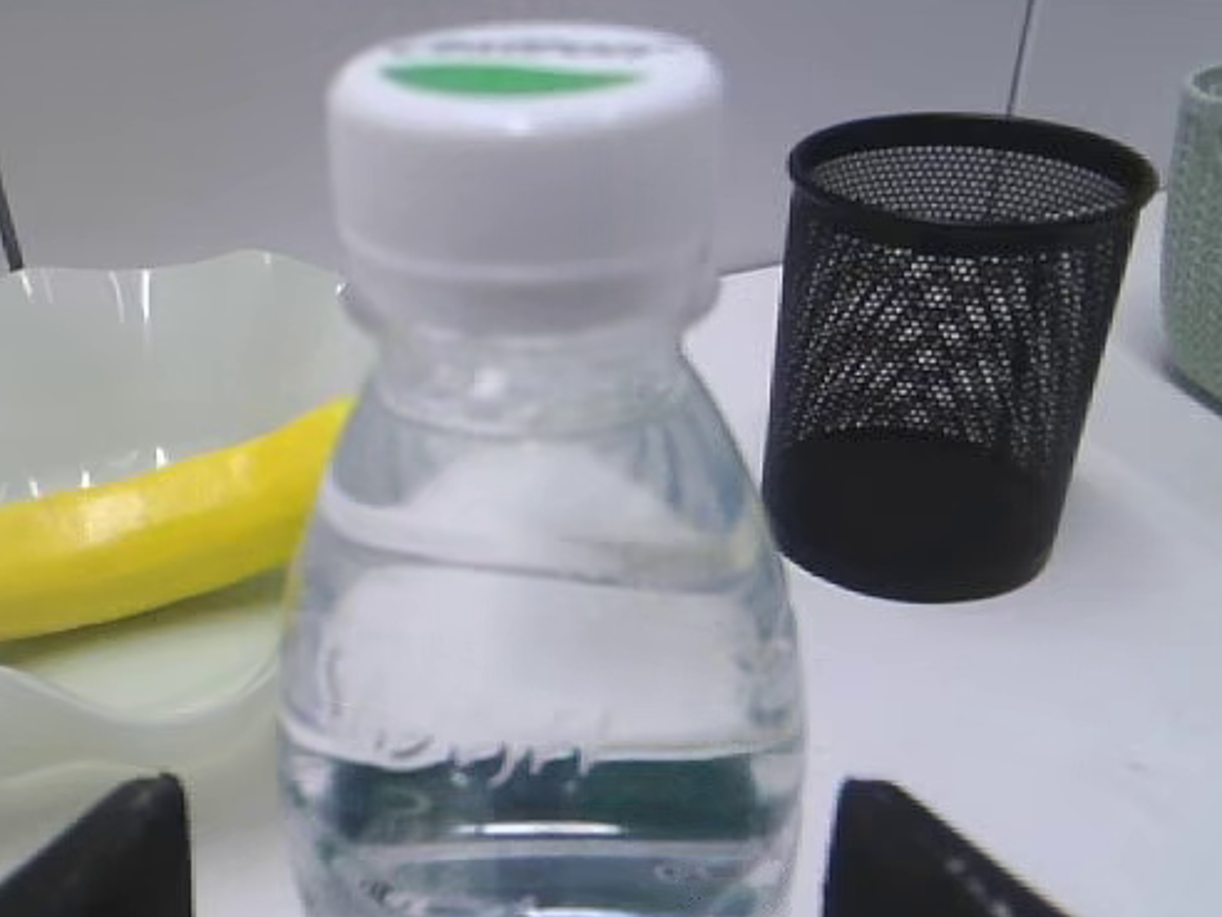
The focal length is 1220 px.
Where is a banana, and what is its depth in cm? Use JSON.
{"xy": [73, 557], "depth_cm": 29.7}
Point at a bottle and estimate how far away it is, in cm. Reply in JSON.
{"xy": [560, 853], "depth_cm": 12.9}
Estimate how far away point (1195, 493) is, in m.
0.36
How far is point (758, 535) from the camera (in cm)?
34.9
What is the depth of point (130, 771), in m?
0.28
